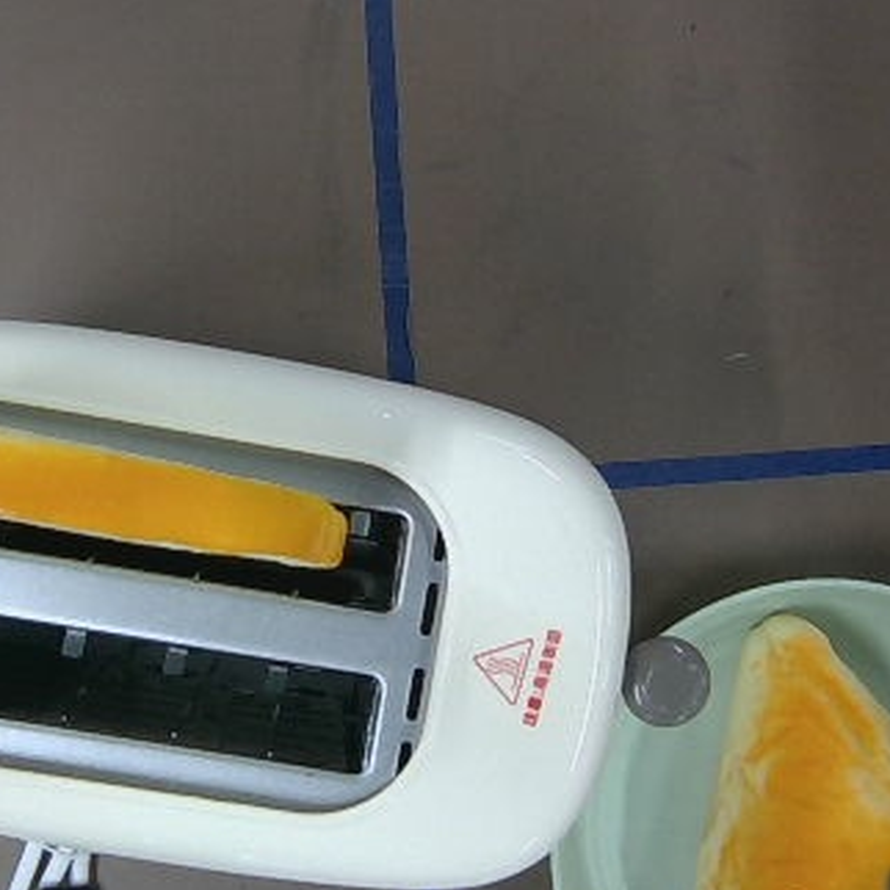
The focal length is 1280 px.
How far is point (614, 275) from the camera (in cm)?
48.3
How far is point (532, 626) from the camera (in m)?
0.322
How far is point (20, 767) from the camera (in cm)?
32.2
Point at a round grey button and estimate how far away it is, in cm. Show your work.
Pixel: (664, 681)
Edges: (666, 637), (666, 725)
Size in pixels = 725 − 637 = 88 px
Real size ≈ 2.4 cm
Depth = focal length × real size / size in pixels = 1280 × 2.4 / 88 = 34.9 cm
